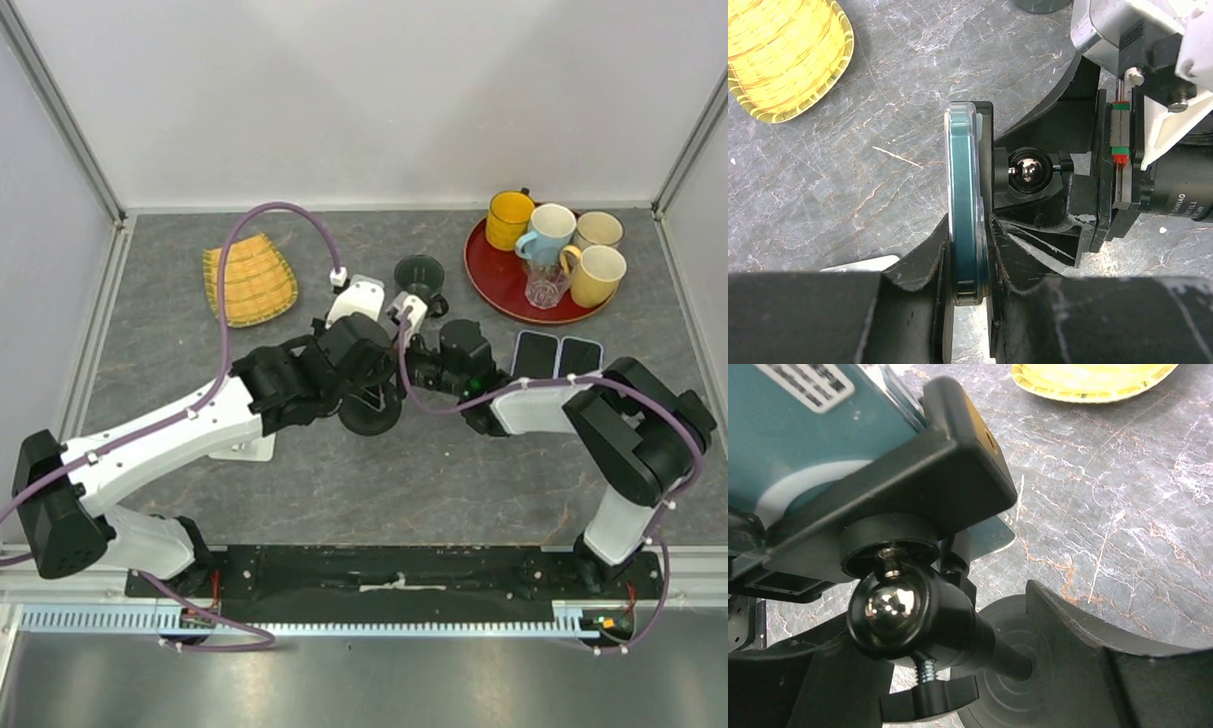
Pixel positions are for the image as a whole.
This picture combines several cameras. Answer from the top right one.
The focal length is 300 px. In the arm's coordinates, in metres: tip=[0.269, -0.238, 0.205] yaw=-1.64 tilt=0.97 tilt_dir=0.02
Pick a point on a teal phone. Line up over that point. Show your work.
Teal phone: pixel (966, 205)
Spot straight below the gripper: (995, 214)
Gap right in the picture ≈ 0.006 m (measured parallel to the ground, though from here the point appears left of the landing spot)
Gap up in the picture ≈ 0.006 m
Picture right, in the arm's axes = (cos(yaw), sin(yaw)) = (cos(-1.64), sin(-1.64)) = (-0.069, -0.998)
Picture up, in the arm's axes = (-sin(yaw), cos(yaw)) = (0.998, -0.069)
Move = gap right × picture right + gap up × picture up = 0.006 × (-0.069, -0.998) + 0.006 × (0.998, -0.069) = (0.006, -0.006) m
Goal = tip + move = (0.269, -0.238) + (0.006, -0.006) = (0.275, -0.244) m
Distance to move = √(0.006² + (-0.006)²) = 0.008 m
Lined up already (within 0.02 m)? 0.008 < 0.02, so yes
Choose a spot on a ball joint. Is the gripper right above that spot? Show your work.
Ball joint: pixel (1030, 169)
Spot straight below the gripper: (995, 214)
Gap right in the picture ≈ 0.030 m
Gap up in the picture ≈ 0.027 m
Picture right, in the arm's axes = (cos(yaw), sin(yaw)) = (cos(-1.64), sin(-1.64)) = (-0.069, -0.998)
Picture up, in the arm's axes = (-sin(yaw), cos(yaw)) = (0.998, -0.069)
Move = gap right × picture right + gap up × picture up = 0.030 × (-0.069, -0.998) + 0.027 × (0.998, -0.069) = (0.025, -0.032) m
Goal = tip + move = (0.269, -0.238) + (0.025, -0.032) = (0.294, -0.270) m
Distance to move = √(0.025² + (-0.032)²) = 0.041 m
Lined up (within 0.02 m)? 0.041 ≥ 0.02, so no
